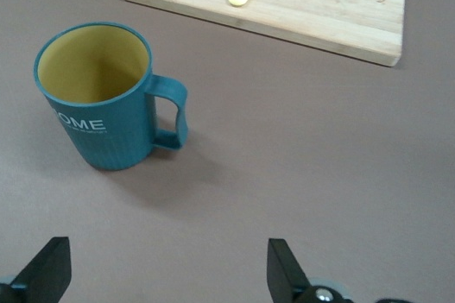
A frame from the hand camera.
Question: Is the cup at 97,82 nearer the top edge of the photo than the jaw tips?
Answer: yes

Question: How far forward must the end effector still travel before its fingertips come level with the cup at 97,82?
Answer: roughly 14.5 cm

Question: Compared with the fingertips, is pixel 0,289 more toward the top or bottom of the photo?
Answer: bottom

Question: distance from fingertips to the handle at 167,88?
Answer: roughly 11.8 cm

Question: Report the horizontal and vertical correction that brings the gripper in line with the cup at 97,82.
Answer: left 7.2 cm, up 9.4 cm

